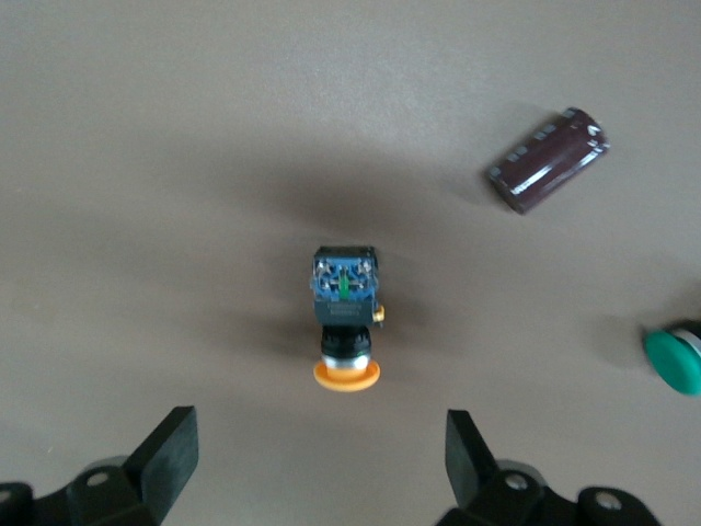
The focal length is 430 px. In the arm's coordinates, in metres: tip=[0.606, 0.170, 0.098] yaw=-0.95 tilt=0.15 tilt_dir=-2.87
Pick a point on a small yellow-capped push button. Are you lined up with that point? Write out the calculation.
Small yellow-capped push button: pixel (344, 380)
Where the gripper would land: (339, 338)
Gap right in the picture ~ 0.002 m
Gap up in the picture ~ -0.026 m
Picture right, in the arm's axes = (cos(yaw), sin(yaw)) = (cos(-0.95), sin(-0.95)) = (0.582, -0.813)
Picture up, in the arm's axes = (-sin(yaw), cos(yaw)) = (0.813, 0.582)
Move = gap right * picture right + gap up * picture up = 0.002 * (0.582, -0.813) + (-0.026) * (0.813, 0.582) = (-0.020, -0.017) m
Target = tip + move = (0.606, 0.170) + (-0.020, -0.017) = (0.586, 0.153) m
Distance to move = sqrt((-0.020)**2 + (-0.017)**2) = 0.026 m
Lined up (within 0.02 m)? 0.026 >= 0.02, so no
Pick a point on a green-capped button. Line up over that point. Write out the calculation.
Green-capped button: pixel (675, 361)
Where the gripper would land: (339, 338)
Gap right in the picture ~ 0.190 m
Gap up in the picture ~ -0.015 m
Picture right, in the arm's axes = (cos(yaw), sin(yaw)) = (cos(-0.95), sin(-0.95)) = (0.582, -0.813)
Picture up, in the arm's axes = (-sin(yaw), cos(yaw)) = (0.813, 0.582)
Move = gap right * picture right + gap up * picture up = 0.190 * (0.582, -0.813) + (-0.015) * (0.813, 0.582) = (0.098, -0.163) m
Target = tip + move = (0.606, 0.170) + (0.098, -0.163) = (0.704, 0.007) m
Distance to move = sqrt(0.098**2 + (-0.163)**2) = 0.190 m
Lined up to begin with (within 0.02 m)? 0.190 >= 0.02, so no
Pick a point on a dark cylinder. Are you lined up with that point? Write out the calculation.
Dark cylinder: pixel (571, 141)
Where the gripper would land: (339, 338)
Gap right in the picture ~ 0.114 m
Gap up in the picture ~ 0.104 m
Picture right, in the arm's axes = (cos(yaw), sin(yaw)) = (cos(-0.95), sin(-0.95)) = (0.582, -0.813)
Picture up, in the arm's axes = (-sin(yaw), cos(yaw)) = (0.813, 0.582)
Move = gap right * picture right + gap up * picture up = 0.114 * (0.582, -0.813) + 0.104 * (0.813, 0.582) = (0.151, -0.032) m
Target = tip + move = (0.606, 0.170) + (0.151, -0.032) = (0.757, 0.138) m
Distance to move = sqrt(0.151**2 + (-0.032)**2) = 0.154 m
Lined up (within 0.02 m)? 0.154 >= 0.02, so no
